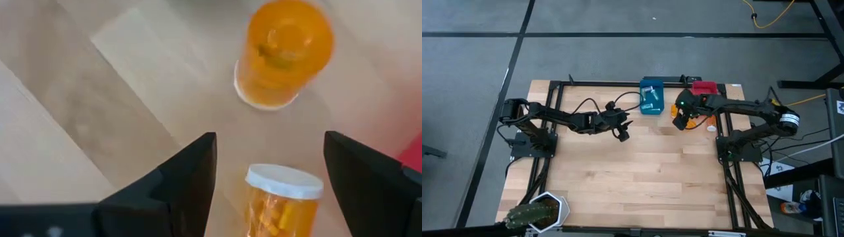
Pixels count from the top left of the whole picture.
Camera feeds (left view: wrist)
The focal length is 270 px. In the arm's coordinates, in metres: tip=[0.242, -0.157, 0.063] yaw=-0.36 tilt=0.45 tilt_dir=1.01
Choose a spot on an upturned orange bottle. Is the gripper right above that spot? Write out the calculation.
Upturned orange bottle: at (282, 52)
Where the gripper would land: (254, 135)
Error right in the picture ~ 0.004 m
Error up in the picture ~ 0.040 m
Picture right, in the arm's axes = (cos(yaw), sin(yaw)) = (cos(-0.36), sin(-0.36)) = (0.936, -0.352)
Picture up, in the arm's axes = (-sin(yaw), cos(yaw)) = (0.352, 0.936)
Move = error right * picture right + error up * picture up = 0.004 * (0.936, -0.352) + 0.040 * (0.352, 0.936) = (0.018, 0.036) m
New position = tip + move = (0.242, -0.157) + (0.018, 0.036) = (0.260, -0.121) m
Distance to move = sqrt(0.018**2 + 0.036**2) = 0.040 m
Lined up (within 0.02 m)? 0.040 >= 0.02, so no
